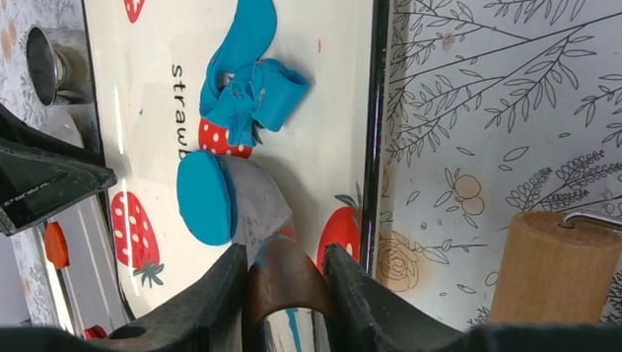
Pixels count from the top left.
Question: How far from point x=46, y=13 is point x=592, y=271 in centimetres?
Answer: 49.0 cm

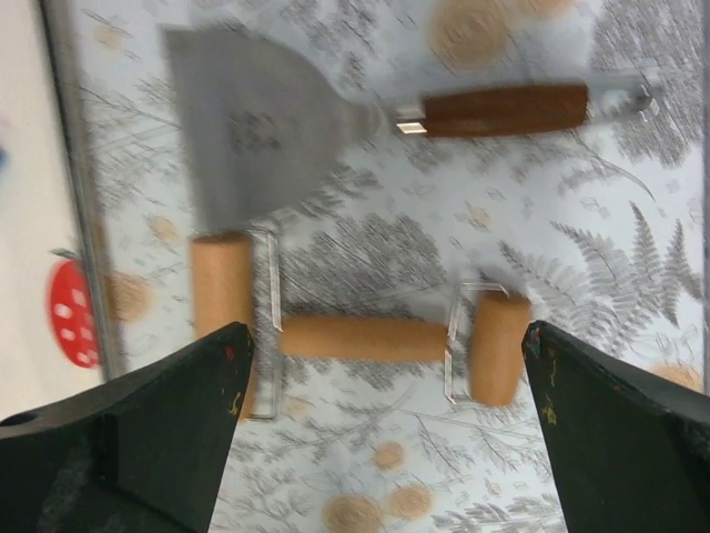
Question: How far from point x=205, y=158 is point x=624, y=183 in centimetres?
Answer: 22.2 cm

